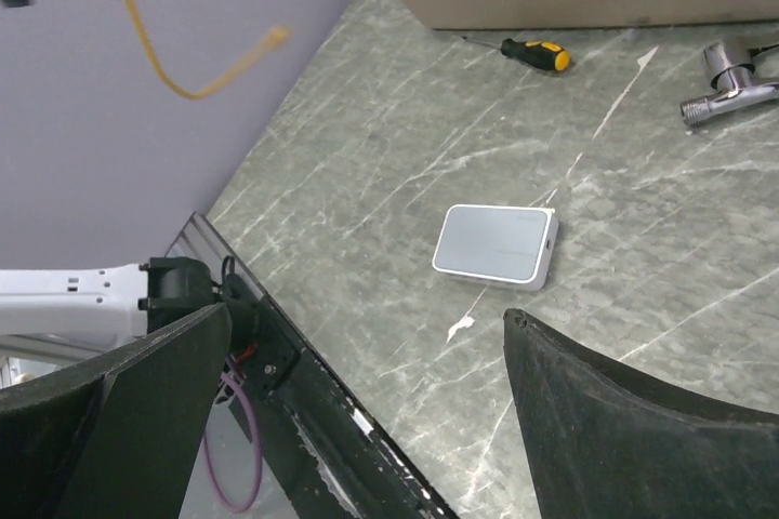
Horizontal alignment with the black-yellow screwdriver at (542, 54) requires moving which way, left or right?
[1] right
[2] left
1
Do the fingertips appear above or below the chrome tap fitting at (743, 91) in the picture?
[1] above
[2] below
2
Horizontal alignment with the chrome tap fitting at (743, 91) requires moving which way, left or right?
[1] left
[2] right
2
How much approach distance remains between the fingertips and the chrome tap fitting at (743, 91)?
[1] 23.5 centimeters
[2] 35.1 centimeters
1
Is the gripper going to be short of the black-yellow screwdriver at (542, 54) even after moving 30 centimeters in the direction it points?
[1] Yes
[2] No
1
